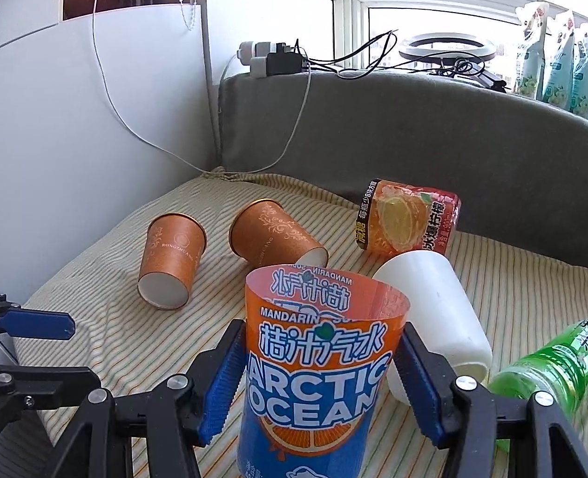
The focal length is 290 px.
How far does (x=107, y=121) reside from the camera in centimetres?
38.5

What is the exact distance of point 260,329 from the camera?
86mm

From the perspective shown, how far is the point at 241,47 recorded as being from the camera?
435 mm

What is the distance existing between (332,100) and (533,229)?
0.344m

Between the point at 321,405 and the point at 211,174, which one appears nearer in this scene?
the point at 321,405

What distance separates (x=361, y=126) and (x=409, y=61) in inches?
12.42

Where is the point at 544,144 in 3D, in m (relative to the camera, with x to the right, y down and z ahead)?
(0.310, -0.127, 0.243)

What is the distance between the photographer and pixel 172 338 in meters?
0.226

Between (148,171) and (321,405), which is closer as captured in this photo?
(321,405)

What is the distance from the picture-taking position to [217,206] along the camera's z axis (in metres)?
0.430

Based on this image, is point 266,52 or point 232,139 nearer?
point 266,52

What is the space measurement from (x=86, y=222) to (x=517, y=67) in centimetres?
81.8

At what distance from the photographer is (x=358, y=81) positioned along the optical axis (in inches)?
13.80

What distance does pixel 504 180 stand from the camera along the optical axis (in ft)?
0.976

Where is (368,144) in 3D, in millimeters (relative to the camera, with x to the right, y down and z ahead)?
(105, -136, 386)

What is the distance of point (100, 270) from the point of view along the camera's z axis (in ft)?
1.041

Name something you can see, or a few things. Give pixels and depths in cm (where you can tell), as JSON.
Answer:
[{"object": "orange-and-blue Arctic Ocean cup", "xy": [314, 388], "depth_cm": 7.8}, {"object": "striped cushion", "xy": [549, 295], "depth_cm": 21.2}, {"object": "white cup", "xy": [437, 318], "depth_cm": 14.4}, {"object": "green bottle", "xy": [554, 374]}, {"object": "orange-label cup", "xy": [409, 222], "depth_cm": 24.4}, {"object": "grey backrest", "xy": [456, 146], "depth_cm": 31.9}]

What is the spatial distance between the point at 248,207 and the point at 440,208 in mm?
180
